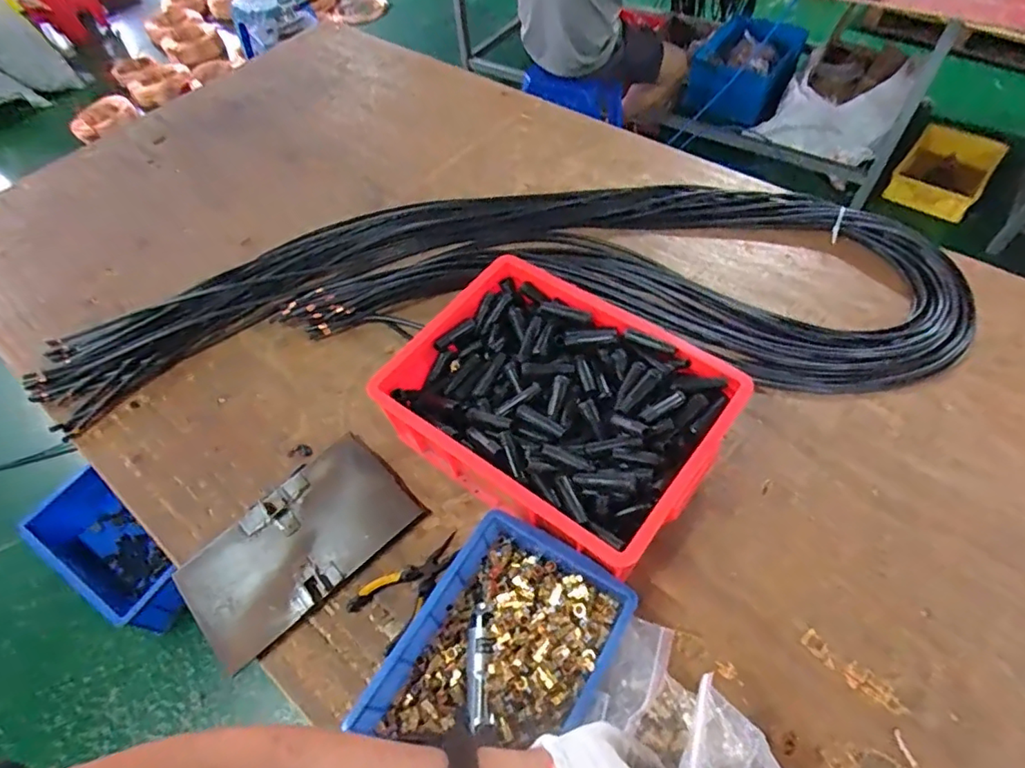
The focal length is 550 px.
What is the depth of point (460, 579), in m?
0.599
